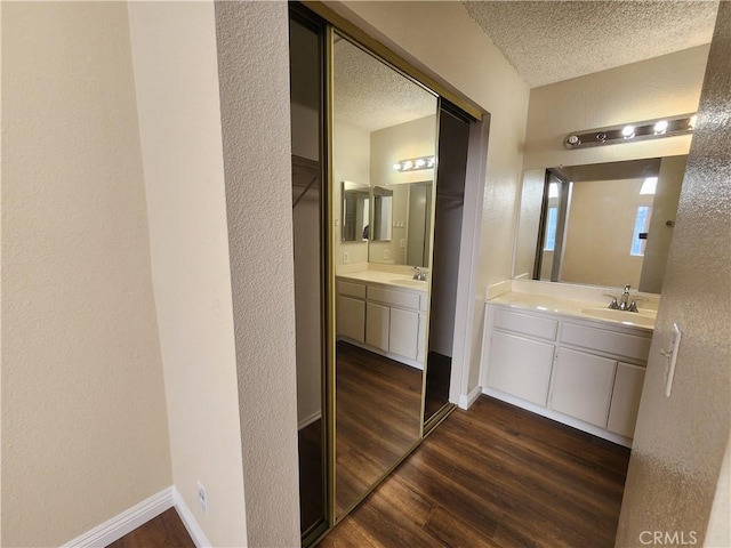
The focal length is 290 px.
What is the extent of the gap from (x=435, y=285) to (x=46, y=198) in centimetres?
203

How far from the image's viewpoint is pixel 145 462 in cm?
139

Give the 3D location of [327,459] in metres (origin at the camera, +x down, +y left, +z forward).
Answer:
(0.86, 0.18, 1.35)

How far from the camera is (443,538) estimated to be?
1.38 m

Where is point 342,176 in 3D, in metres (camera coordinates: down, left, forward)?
(-0.47, 0.11, 1.42)

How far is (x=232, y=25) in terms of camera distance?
698 mm

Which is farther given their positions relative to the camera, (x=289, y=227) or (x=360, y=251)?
(x=360, y=251)

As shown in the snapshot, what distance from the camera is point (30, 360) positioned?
105 centimetres

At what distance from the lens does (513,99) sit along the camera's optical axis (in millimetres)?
2262

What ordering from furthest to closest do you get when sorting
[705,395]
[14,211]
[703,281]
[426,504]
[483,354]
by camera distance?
[483,354], [426,504], [14,211], [703,281], [705,395]

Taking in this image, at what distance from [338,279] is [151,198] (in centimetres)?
85

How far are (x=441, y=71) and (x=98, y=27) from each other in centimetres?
145

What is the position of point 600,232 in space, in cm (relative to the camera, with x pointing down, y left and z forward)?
(-33, -185, 231)

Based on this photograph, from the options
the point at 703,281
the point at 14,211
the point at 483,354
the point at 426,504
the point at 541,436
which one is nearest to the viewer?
the point at 703,281

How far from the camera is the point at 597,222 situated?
231 centimetres

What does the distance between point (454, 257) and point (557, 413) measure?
139 cm

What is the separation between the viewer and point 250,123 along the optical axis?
2.49ft

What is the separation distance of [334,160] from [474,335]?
5.77ft

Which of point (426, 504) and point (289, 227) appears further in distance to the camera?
point (426, 504)

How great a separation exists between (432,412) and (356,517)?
3.09 ft

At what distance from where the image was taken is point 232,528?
1.00 meters

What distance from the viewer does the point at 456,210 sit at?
7.12 feet

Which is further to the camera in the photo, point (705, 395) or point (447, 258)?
point (447, 258)
